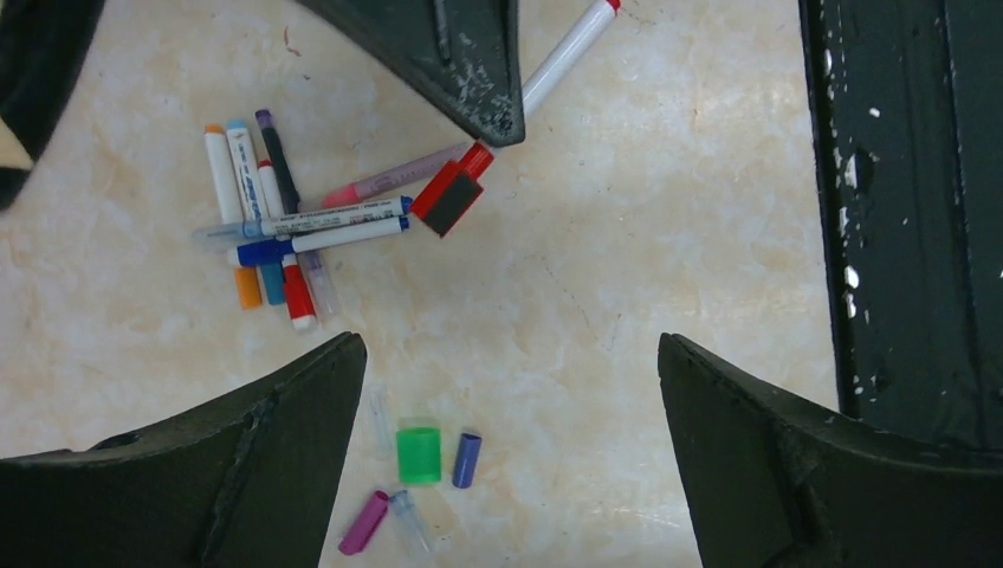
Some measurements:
### Estimate the camera's range to the blue cap located at (468, 450). Answer in centimetres.
That's 30.3 cm.

### What's the distance from my viewpoint to the green cap located at (419, 454)? Answer in centimetres.
Estimated at 30.2 cm.

### The green cap located at (419, 454): how wide? Answer in centimetres.
Something like 2.6 cm.

### How far is it from the green cap located at (419, 454) over to the magenta cap located at (356, 539)? Answer in centimetres.
Around 6.7 cm, point to point.

### Along the viewing direction, how far away is the magenta cap located at (356, 539)? Answer in centimetres.
Roughly 30.9 cm from the viewpoint.

